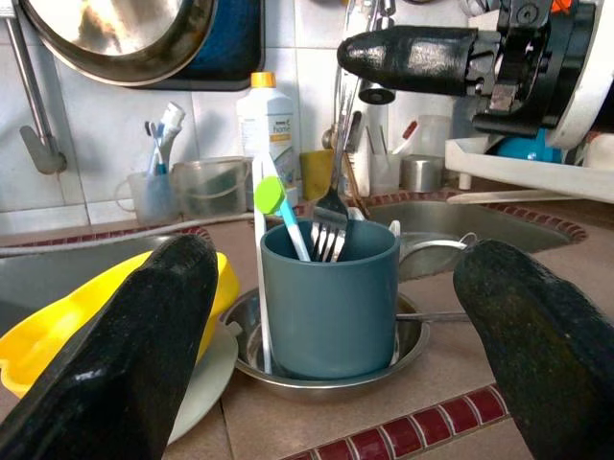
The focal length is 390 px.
Prompt: depth from camera for pixel column 156, row 43
(Unit: centimeters) Number only.
Response: 53.6

Prompt: depth from camera for pixel column 475, row 121
(Unit: centimeters) Number only.
Response: 18.3

Prompt: depth from camera for pixel column 234, row 138
(Unit: centimeters) Number only.
Response: 69.1

Prompt: depth from camera for pixel column 11, row 69
(Unit: centimeters) Number only.
Response: 55.3

Prompt: depth from camera for pixel column 496, row 37
(Unit: centimeters) Number only.
Response: 17.5

